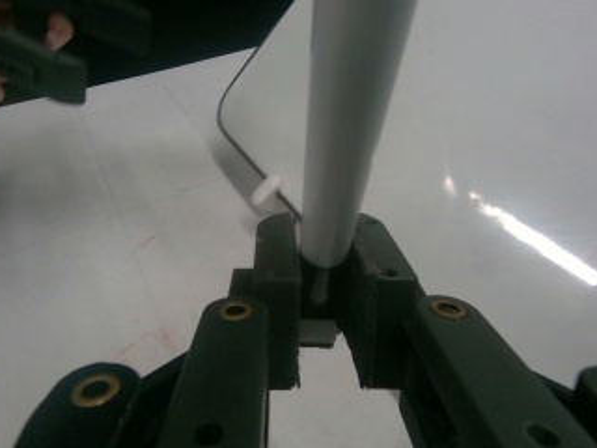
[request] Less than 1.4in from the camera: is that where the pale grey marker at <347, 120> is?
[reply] no
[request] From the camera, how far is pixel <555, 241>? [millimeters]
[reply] About 151mm.
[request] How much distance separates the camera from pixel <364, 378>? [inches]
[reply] Somewhere near 3.1in.
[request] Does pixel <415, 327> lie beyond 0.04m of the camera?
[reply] yes
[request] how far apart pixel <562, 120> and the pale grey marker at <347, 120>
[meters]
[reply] About 0.147m.
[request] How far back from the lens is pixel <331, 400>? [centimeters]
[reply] Around 18.6cm.
